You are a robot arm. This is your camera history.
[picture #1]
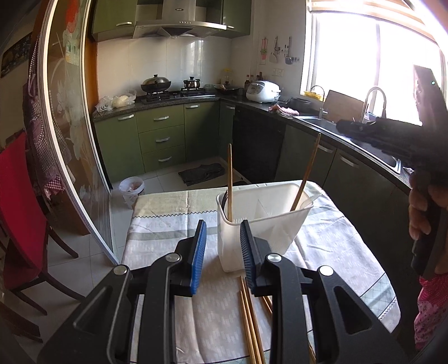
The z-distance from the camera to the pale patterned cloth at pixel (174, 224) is 15.6 inches.
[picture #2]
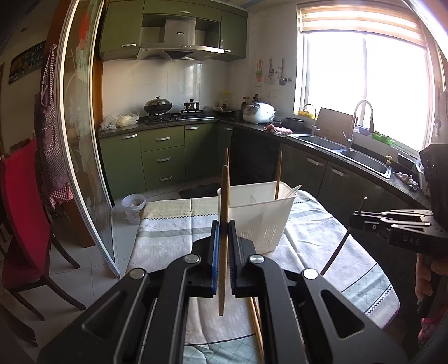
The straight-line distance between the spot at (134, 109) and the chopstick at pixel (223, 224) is 83.9 inches.
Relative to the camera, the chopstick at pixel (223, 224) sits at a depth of 4.7 inches.
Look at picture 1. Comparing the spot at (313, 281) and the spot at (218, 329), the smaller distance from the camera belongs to the spot at (313, 281).
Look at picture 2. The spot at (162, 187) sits 72.8 inches from the camera.
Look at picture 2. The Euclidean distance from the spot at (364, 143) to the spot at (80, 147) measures 80.6 inches.
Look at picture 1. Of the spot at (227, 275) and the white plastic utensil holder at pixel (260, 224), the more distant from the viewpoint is the spot at (227, 275).
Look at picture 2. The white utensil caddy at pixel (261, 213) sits 11.6 inches from the camera.
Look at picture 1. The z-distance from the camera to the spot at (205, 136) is 72.5 inches.
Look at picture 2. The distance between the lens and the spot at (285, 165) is 47.2 inches.
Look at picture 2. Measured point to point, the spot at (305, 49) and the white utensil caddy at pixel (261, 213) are 77.1 inches apart.
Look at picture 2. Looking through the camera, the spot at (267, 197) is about 13.8 inches away.
